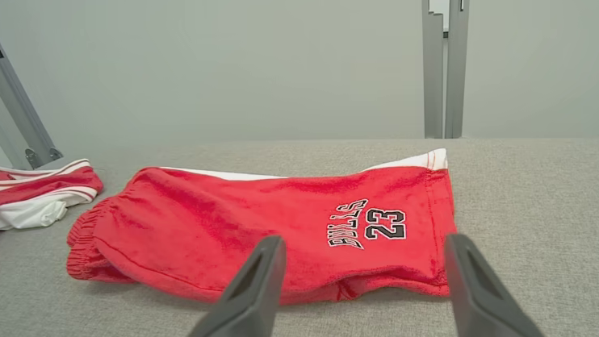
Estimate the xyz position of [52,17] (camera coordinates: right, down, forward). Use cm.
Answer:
(-53.1, -32.5, 95.8)

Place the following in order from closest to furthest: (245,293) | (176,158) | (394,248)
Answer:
(245,293), (394,248), (176,158)

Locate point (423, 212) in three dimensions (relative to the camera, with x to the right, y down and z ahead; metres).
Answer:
(0.102, 0.036, 0.318)

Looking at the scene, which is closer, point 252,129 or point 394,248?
point 394,248

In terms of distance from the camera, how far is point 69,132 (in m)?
1.11

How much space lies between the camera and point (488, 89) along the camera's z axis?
71.8cm

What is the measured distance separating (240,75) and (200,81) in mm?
100

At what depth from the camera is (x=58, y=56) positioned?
1.00 meters

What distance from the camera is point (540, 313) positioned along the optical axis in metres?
0.22

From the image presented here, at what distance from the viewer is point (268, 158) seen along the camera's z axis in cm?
50.7

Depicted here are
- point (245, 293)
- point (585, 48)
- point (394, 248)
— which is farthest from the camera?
point (585, 48)

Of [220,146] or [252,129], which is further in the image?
[252,129]

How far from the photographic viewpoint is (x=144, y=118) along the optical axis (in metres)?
1.01

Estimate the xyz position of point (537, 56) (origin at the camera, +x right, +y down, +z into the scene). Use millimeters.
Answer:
(412, -196, 665)

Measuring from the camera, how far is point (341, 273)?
24.6 centimetres

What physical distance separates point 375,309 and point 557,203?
192 millimetres

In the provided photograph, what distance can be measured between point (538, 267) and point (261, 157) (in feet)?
1.12

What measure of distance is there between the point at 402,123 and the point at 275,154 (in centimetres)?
38.2

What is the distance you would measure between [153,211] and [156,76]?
0.69 m

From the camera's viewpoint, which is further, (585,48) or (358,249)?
(585,48)

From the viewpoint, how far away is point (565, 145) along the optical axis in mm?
418

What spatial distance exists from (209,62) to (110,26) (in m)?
0.23

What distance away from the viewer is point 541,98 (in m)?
0.69
